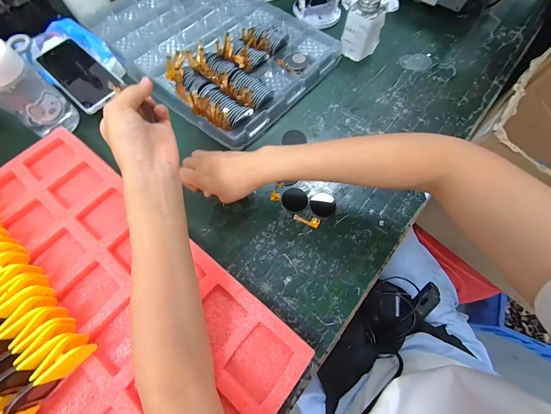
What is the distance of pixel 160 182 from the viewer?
22.7 cm

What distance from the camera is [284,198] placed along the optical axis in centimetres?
37.3

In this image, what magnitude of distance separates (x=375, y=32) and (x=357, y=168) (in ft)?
1.161

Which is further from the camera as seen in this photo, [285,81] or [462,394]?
[285,81]

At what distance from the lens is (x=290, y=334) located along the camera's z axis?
0.925 feet

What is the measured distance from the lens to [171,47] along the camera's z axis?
0.489 meters

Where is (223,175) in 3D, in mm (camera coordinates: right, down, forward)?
(-66, -39, 306)

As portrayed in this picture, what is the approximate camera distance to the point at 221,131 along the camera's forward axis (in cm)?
38.5

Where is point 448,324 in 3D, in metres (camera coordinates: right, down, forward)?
(0.333, 0.225, 0.470)

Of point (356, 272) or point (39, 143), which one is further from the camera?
point (39, 143)

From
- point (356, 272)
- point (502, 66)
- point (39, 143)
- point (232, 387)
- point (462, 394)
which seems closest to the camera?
point (462, 394)

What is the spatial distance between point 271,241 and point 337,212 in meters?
0.108

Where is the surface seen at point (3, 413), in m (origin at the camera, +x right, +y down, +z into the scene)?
(-0.245, 0.186, 0.220)

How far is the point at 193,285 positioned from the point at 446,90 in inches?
21.51

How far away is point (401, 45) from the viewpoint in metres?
0.507

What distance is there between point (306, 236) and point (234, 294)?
0.416 feet

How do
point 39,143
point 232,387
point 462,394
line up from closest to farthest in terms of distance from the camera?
point 462,394
point 232,387
point 39,143

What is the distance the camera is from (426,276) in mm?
521

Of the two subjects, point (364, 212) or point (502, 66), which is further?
point (502, 66)

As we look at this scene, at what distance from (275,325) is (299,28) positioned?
1.793 feet

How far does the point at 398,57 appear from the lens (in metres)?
0.495

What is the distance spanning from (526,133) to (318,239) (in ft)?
1.989

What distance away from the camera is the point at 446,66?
1.584ft
